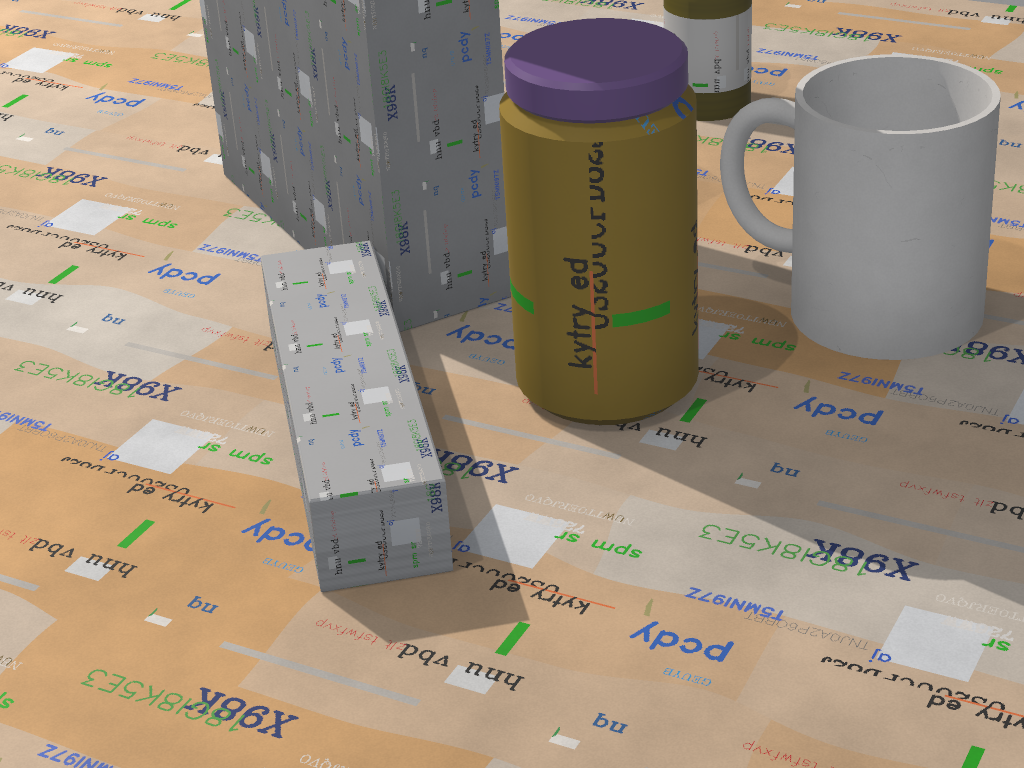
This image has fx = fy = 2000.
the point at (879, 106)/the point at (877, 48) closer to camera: The point at (879, 106).
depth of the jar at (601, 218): 710 mm.
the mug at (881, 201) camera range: 757 mm.
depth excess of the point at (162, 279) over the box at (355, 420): 183 mm.
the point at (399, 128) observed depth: 788 mm.
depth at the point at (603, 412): 752 mm.
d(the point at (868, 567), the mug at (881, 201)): 155 mm.
